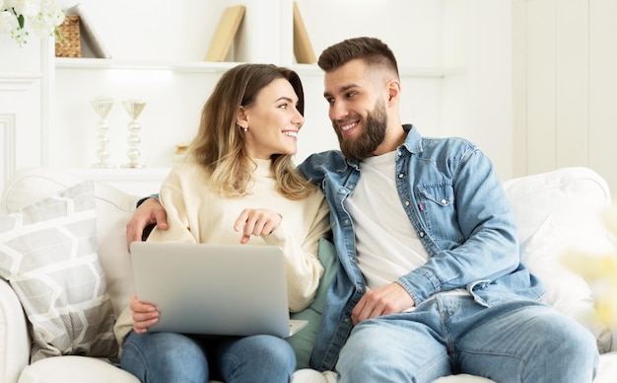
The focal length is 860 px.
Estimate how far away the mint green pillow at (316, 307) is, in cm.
231.4
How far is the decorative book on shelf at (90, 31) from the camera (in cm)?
387.7
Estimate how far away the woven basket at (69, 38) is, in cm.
384.2
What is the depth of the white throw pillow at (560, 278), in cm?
235.7
